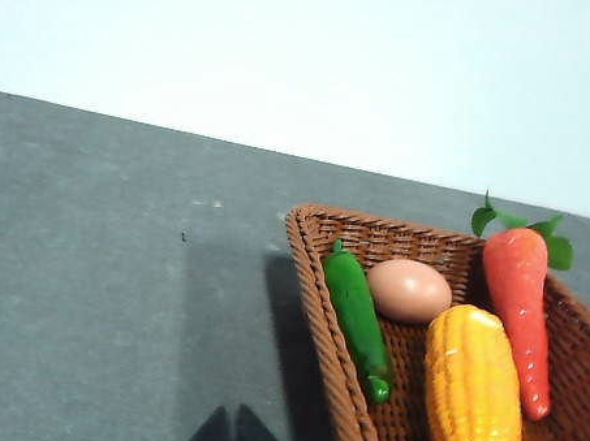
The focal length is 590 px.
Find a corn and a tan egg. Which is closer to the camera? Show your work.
Corn: pixel (472, 398), depth ≈ 28.8 cm
Tan egg: pixel (409, 292), depth ≈ 39.9 cm
Compare the depths: 28.8 < 39.9
Closer: corn
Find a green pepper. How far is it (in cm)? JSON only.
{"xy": [357, 320], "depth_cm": 35.8}
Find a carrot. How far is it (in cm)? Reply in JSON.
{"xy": [522, 320], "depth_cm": 38.4}
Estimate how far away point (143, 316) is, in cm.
37.9
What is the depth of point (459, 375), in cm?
30.4
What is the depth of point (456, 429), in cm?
27.7
